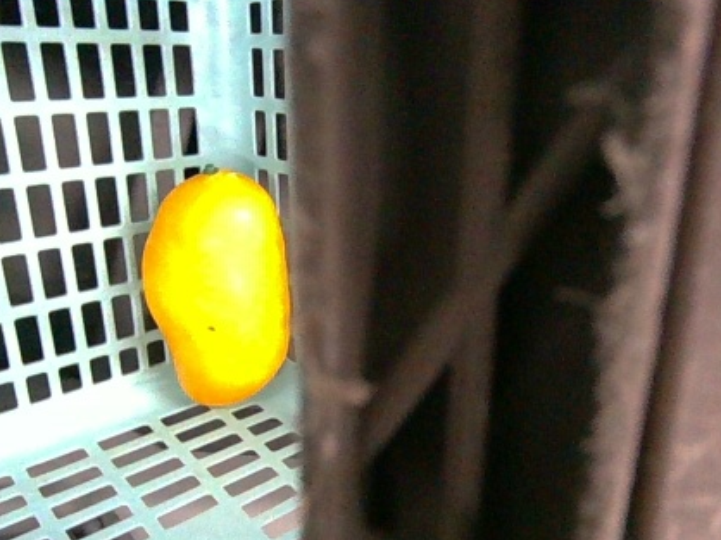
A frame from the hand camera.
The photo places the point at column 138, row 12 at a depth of 29.4 centimetres.
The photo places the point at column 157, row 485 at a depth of 28.2 centimetres.
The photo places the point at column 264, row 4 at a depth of 29.5 centimetres.
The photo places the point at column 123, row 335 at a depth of 32.3 centimetres.
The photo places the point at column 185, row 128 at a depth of 31.4 centimetres.
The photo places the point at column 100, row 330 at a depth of 31.7 centimetres.
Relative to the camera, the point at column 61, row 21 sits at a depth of 27.7 centimetres.
